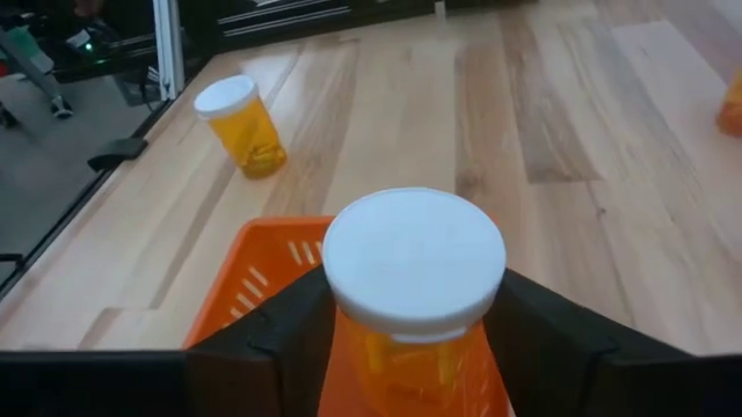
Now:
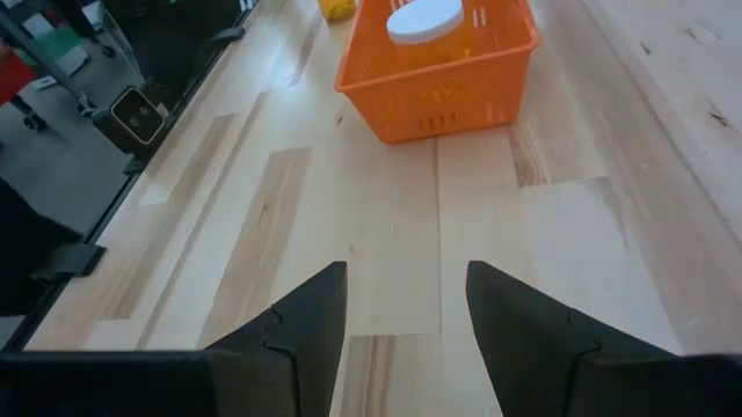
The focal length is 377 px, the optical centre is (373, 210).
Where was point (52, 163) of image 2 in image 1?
[12, 168]
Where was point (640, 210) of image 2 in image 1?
out of view
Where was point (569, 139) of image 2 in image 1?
out of view
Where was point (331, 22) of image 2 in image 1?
[247, 171]
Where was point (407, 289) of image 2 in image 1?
out of view
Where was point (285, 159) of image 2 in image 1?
out of view
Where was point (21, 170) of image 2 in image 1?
out of view
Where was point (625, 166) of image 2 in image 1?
out of view
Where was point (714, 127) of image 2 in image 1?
out of view
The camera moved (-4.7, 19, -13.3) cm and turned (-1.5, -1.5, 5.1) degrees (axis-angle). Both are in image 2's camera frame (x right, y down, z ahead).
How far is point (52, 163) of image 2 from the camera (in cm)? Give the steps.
Match in image 1: (12, 168)
Lens distortion: small
Without the rotation = (12, 168) rotated by (1.5, 1.5, -5.1) degrees = (27, 190)
Shift in y = 190 - 163 = 27 px
Pixels from centre = 190 - 210 = -20 px
Depth = (focal length * move down - pixels from centre * move ahead) / shift = (377 * 19 - (-20) * (-13.3)) / 27 = (7163 - 266) / 27 = 6897 / 27 = 255.4 cm
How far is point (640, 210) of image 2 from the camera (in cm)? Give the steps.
Match in image 1: out of view, so can't triangulate
Estimated depth: about 18.1 cm
